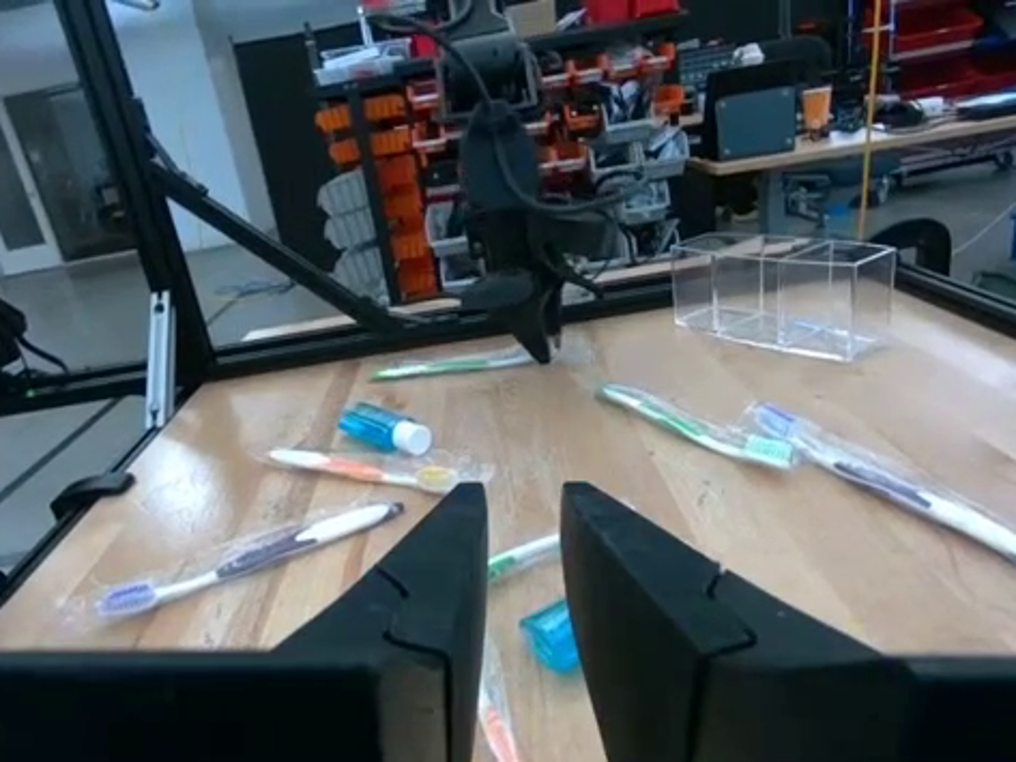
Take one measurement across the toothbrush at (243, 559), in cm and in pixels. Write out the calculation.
True span ≈ 18.6 cm
Edges: (97, 610), (402, 505)
Span in pixels = √((402 − 97)² + (610 − 505)²) = 323 px
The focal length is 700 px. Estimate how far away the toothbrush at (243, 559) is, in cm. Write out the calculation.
Distance from the camera = focal length × true span / span in pixels = 700 × 18.6 / 323 = 40.3 cm
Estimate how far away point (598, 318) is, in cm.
74.1
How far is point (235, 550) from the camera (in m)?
0.436
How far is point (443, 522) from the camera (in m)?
0.089
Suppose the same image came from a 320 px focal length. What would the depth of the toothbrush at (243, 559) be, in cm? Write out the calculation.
Distance from the camera = focal length × true span / span in pixels = 320 × 18.6 / 323 = 18.4 cm
